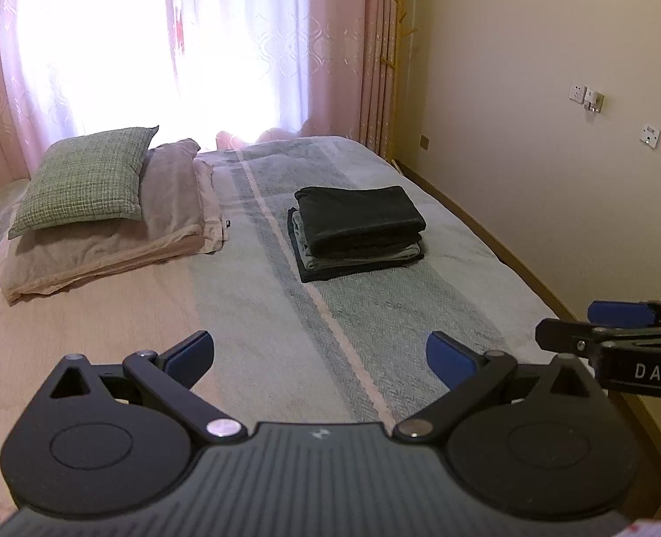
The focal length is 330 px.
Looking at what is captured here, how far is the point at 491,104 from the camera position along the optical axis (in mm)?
1551

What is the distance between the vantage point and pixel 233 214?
99.6cm

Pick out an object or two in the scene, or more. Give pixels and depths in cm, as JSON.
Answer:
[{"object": "bed", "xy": [110, 328], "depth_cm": 66.3}, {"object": "cream wall", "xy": [527, 130], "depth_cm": 138.2}, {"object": "folded pants", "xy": [360, 216], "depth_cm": 84.6}, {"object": "folded beige blanket", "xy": [162, 214], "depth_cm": 80.7}, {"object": "green checked cushion", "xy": [88, 181], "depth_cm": 68.9}]

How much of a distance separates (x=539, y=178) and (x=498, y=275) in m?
0.971

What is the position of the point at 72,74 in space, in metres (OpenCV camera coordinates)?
(-1.337, -1.017, 1.121)

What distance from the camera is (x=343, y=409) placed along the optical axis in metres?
0.557

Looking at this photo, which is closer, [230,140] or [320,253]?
[320,253]

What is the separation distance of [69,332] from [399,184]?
1.102 metres

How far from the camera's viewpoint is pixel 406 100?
225.5 centimetres

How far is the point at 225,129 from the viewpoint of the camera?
1.787 m

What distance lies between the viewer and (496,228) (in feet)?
5.963

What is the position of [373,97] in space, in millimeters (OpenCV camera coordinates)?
(305, -1188, 2107)

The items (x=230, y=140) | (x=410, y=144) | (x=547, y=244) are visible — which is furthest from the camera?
(x=410, y=144)

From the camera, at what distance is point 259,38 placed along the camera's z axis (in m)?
1.518

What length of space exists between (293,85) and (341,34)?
18.44 inches

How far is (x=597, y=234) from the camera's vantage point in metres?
1.137

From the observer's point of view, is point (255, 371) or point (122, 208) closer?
point (255, 371)

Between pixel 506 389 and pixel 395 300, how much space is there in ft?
2.232
